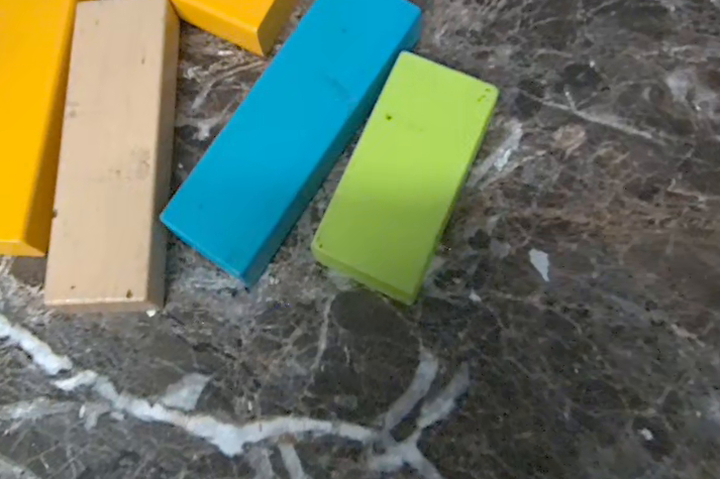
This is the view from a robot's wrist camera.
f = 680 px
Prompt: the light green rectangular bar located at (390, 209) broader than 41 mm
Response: No

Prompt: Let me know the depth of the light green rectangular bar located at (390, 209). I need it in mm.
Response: Maybe 181 mm.

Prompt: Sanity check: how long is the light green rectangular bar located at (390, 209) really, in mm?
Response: close to 62 mm

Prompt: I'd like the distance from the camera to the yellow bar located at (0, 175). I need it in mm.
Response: 197 mm, roughly.

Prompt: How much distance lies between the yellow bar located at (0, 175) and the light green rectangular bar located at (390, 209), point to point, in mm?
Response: Just about 113 mm.

